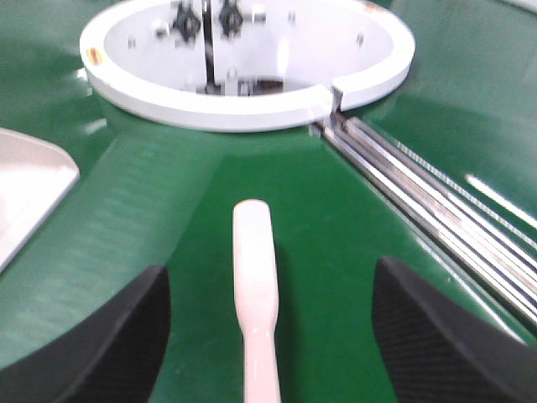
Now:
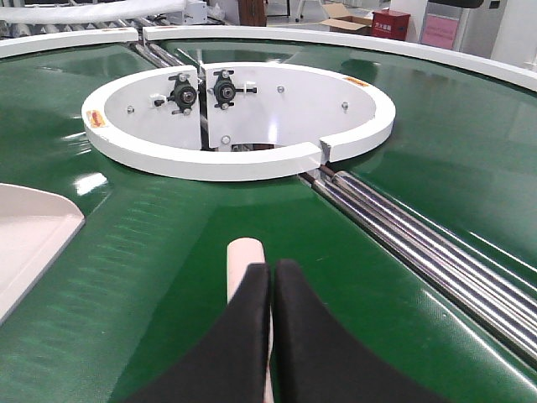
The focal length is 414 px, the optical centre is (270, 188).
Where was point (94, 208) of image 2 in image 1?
[98, 159]
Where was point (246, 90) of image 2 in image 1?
[254, 16]
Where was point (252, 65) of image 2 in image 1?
out of view
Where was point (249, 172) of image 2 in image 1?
[256, 121]
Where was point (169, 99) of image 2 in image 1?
[171, 30]
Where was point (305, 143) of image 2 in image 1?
[317, 87]
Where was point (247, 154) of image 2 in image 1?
[255, 101]
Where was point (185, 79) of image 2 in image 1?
[189, 8]
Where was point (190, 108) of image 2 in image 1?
[194, 38]
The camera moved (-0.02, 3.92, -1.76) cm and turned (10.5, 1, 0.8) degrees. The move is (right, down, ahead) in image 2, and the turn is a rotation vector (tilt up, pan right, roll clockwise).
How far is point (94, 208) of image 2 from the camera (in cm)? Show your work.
In image 1: (98, 159)
Lens distortion: small
With the camera's turn undone = (98, 159) rotated by (-10.5, -1, -0.8) degrees = (89, 238)
Disparity in y = 238 − 208 = 30 px
Pixels from centre = 238 − 188 = 50 px
Depth = (focal length × move down − pixels from centre × move ahead) ÷ disparity = (414 × 3.92 − 50 × (-1.76)) ÷ 30 = (1622.88 − (-88)) ÷ 30 = 1710.88 ÷ 30 = 57.0 cm
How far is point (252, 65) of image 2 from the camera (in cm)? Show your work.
In image 1: out of view, so can't triangulate
Estimated depth ≈ 112.1 cm
